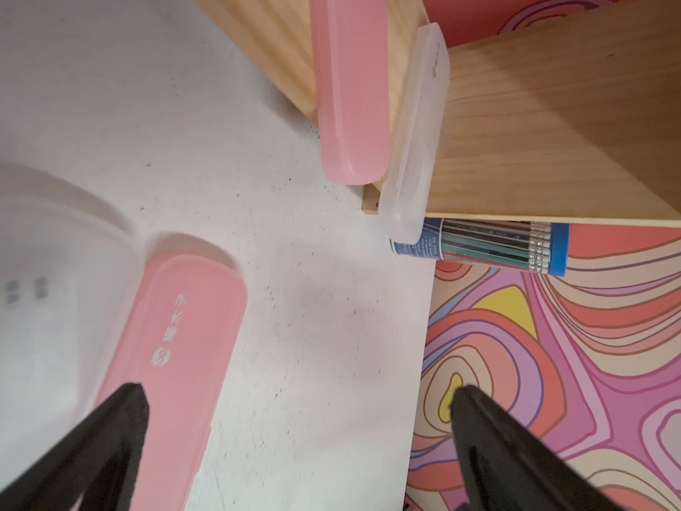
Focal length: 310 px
**How far is the pink case seen at (176, 345) beyond where the jaws currently end, along the gripper axis?
A. 73 millimetres
B. 124 millimetres**
A.

**To get my fingers lined up with the pink case seen at (176, 345), which way and how far do I move sideways?
A. 78 millimetres right
B. 78 millimetres left**
B.

